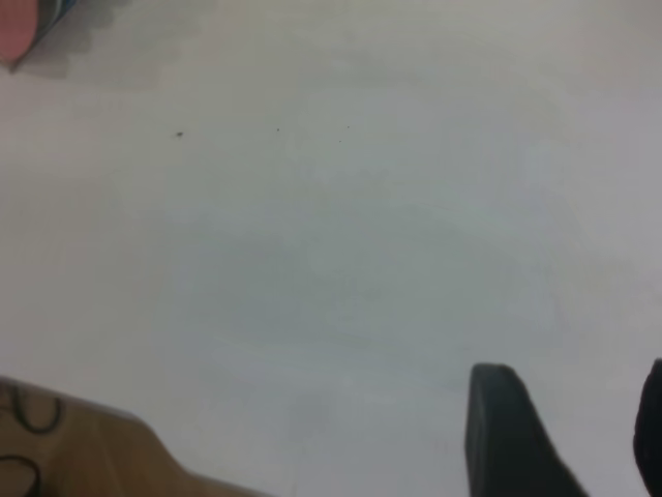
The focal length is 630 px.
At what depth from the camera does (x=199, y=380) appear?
44.5 cm

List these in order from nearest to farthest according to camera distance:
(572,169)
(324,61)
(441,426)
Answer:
(441,426), (572,169), (324,61)

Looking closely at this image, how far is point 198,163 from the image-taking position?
0.548m

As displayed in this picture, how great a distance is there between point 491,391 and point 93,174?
1.629 feet

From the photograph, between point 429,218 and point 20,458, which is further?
point 20,458

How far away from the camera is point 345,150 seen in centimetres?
55.3

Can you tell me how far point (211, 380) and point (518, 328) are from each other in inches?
8.88

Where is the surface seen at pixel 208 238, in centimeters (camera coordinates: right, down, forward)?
(-9.4, -1.2, 50.7)

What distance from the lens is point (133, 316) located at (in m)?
0.471

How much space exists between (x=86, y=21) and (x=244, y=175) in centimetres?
26.3

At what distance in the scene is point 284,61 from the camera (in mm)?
613

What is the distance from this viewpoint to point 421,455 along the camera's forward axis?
41.7cm

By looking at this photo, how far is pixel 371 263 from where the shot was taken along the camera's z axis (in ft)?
1.619

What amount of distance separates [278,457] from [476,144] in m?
0.315

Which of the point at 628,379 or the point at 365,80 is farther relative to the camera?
the point at 365,80

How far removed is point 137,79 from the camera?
0.600 meters

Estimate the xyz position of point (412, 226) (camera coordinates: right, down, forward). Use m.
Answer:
(0.071, -0.023, 0.512)

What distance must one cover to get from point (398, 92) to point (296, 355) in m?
0.277

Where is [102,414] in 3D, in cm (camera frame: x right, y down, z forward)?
(-15.4, 11.2, 44.0)

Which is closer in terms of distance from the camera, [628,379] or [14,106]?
[628,379]

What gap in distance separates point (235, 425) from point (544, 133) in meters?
0.365

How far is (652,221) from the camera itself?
513mm

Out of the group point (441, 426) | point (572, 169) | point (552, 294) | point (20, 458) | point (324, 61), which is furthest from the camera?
point (20, 458)
